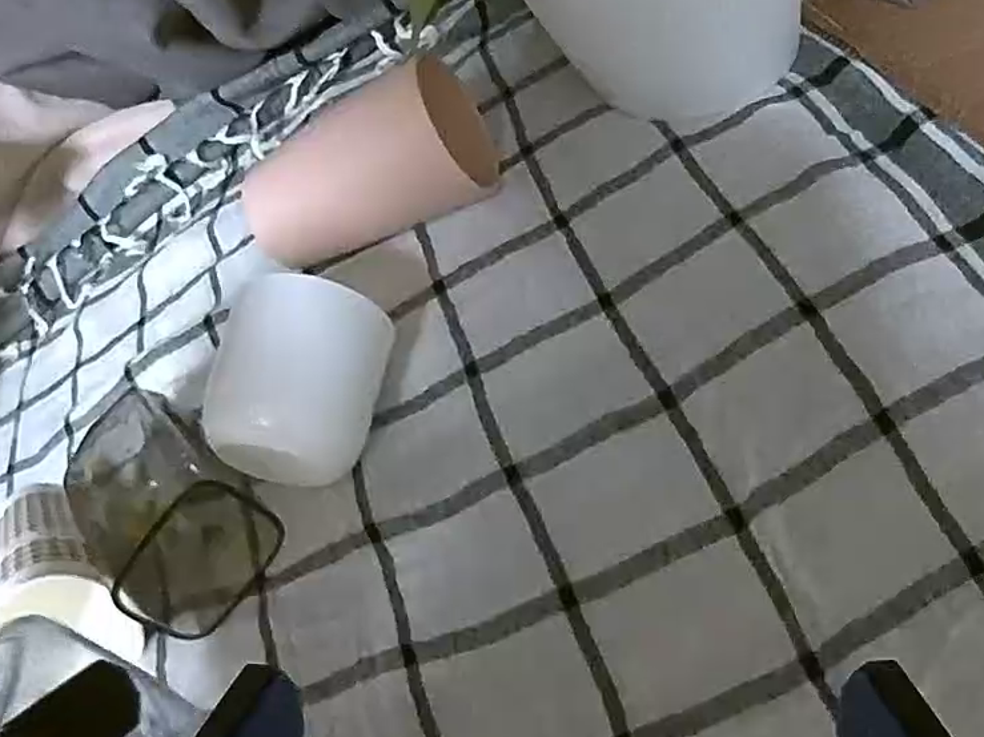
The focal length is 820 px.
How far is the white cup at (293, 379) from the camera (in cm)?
30.3
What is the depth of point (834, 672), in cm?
21.7
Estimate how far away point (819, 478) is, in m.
0.246
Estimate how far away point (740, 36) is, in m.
0.305
